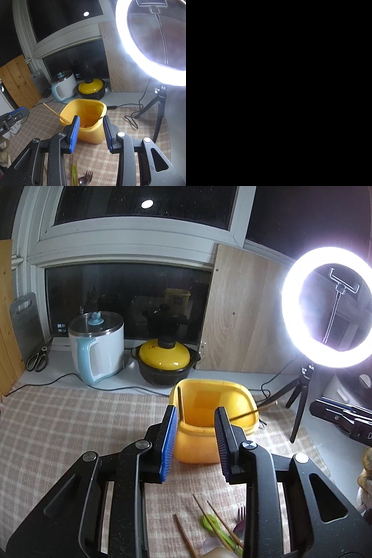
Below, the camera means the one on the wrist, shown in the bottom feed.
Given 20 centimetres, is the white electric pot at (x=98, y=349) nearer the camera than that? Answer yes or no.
No
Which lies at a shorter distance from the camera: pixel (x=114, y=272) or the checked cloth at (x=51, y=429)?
The checked cloth at (x=51, y=429)
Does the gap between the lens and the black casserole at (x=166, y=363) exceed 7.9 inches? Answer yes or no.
Yes
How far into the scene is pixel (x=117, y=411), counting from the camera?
39.5 centimetres
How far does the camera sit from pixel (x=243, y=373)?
61.8 centimetres
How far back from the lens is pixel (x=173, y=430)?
10.2 centimetres
